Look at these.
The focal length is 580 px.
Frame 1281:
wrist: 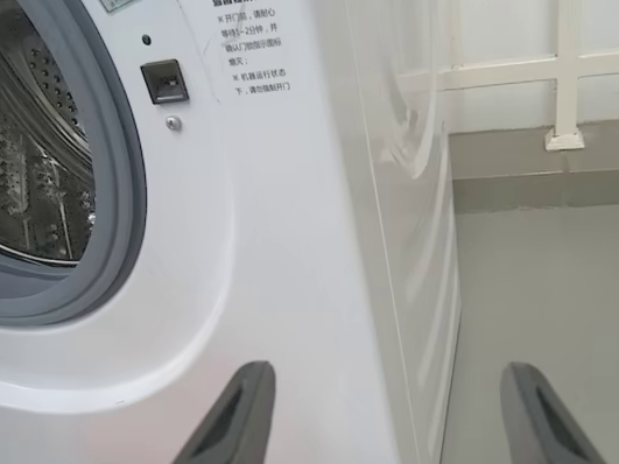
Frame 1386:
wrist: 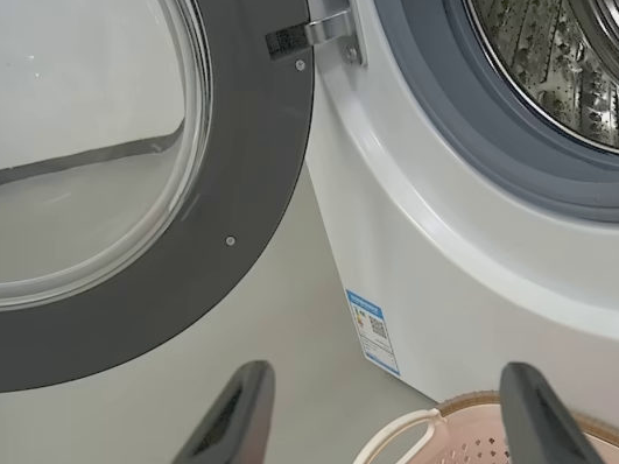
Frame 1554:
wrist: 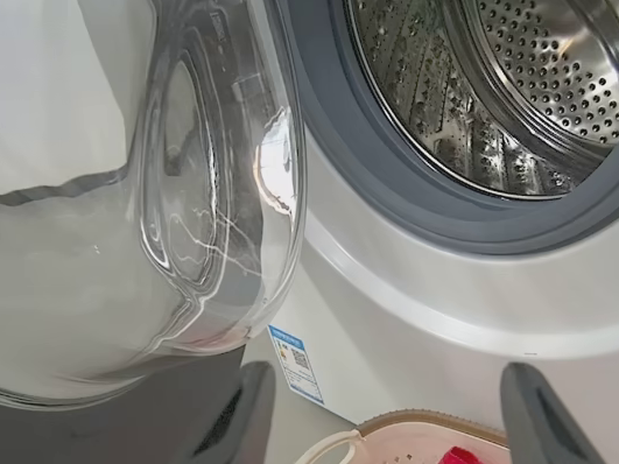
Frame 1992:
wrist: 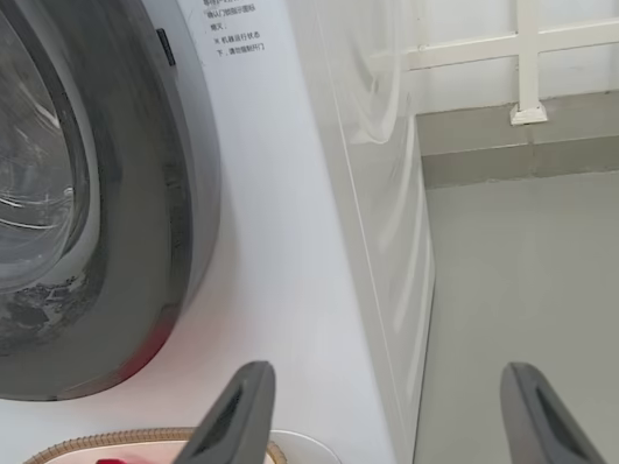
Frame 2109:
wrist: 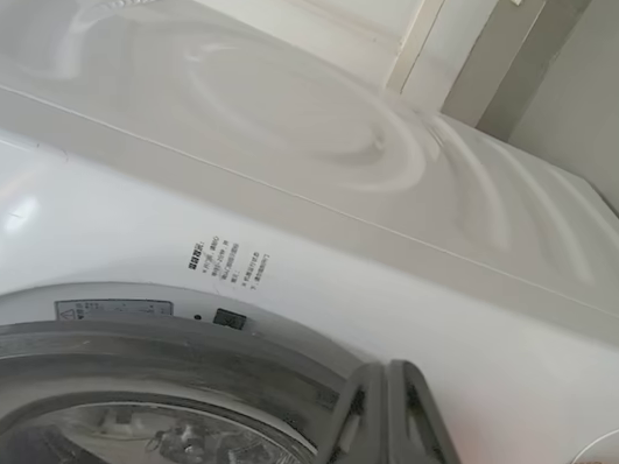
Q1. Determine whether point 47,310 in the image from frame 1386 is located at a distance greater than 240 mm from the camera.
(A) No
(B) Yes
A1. (B)

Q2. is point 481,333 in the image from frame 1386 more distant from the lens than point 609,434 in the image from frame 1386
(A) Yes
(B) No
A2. (A)

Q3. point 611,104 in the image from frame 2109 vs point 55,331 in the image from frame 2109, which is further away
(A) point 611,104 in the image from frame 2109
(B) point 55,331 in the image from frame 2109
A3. (A)

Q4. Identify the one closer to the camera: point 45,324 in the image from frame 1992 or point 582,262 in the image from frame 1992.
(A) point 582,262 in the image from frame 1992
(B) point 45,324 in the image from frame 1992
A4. (B)

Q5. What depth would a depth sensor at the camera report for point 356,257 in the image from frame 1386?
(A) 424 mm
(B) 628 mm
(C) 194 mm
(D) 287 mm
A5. (B)

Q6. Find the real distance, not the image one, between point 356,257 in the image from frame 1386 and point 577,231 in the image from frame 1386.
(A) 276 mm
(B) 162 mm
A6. (A)

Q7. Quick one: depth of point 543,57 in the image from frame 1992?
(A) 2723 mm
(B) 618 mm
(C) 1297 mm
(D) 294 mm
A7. (C)

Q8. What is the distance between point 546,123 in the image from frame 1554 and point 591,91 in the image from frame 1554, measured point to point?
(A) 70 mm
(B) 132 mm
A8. (A)

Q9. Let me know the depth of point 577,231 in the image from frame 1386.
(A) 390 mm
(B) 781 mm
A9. (A)

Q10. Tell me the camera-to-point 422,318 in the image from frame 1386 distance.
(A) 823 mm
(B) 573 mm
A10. (B)

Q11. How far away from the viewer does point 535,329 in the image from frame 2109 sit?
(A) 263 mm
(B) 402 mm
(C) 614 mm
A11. (B)

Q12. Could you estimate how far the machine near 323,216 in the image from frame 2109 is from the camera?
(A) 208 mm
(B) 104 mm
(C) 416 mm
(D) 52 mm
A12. (C)

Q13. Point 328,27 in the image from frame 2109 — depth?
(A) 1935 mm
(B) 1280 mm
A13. (B)

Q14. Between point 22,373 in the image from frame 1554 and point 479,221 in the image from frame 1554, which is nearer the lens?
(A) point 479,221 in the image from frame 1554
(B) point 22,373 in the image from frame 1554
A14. (B)

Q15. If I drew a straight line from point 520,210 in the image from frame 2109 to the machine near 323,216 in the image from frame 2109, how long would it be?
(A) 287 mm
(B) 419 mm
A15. (A)

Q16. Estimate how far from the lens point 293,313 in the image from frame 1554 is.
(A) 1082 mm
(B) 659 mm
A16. (B)

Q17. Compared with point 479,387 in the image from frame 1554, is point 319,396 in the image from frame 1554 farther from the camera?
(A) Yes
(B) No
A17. (A)

